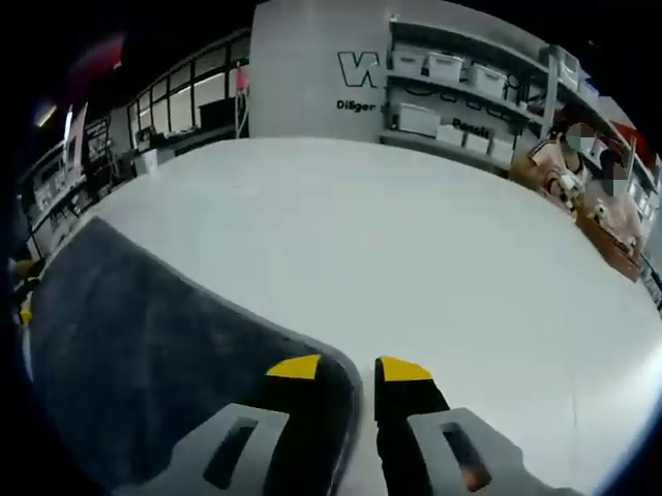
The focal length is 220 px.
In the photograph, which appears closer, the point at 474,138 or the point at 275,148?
the point at 275,148

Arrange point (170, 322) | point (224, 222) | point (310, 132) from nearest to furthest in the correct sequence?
1. point (170, 322)
2. point (224, 222)
3. point (310, 132)

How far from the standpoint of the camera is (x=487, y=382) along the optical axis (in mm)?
112

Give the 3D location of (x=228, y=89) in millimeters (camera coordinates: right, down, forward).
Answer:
(-1954, -2865, 2514)

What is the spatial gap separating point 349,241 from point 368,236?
2.6 centimetres

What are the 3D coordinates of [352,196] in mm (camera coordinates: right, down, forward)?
(15, -93, 329)

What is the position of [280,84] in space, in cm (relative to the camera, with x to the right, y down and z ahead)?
(-75.9, -212.7, 198.4)

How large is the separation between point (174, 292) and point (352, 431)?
0.180 m

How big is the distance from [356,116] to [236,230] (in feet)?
7.988

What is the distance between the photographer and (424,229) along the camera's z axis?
26.5 centimetres

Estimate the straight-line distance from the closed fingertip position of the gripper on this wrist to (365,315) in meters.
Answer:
0.035

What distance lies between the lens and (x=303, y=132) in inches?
92.88

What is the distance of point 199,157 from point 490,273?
89.0cm

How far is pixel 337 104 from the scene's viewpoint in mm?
2056

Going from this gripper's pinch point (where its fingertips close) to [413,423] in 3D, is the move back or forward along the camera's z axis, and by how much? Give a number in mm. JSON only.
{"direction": "back", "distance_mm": 74}

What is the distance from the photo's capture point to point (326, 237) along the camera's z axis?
0.238m

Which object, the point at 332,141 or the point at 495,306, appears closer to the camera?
the point at 495,306

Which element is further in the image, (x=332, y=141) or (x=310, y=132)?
(x=310, y=132)

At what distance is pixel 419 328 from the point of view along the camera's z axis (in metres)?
0.152

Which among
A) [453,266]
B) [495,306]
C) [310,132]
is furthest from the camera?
[310,132]

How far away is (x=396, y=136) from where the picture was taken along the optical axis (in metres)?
1.685

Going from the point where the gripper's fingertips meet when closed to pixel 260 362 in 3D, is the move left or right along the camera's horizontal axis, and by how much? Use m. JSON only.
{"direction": "left", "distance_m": 0.063}

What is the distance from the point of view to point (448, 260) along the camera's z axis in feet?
0.719

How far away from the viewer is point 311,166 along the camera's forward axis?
0.449 m

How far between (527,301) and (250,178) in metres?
0.485

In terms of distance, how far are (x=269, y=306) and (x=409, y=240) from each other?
0.551 feet

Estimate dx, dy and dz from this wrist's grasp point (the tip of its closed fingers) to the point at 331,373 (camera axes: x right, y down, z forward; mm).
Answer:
(-18, 13, -13)
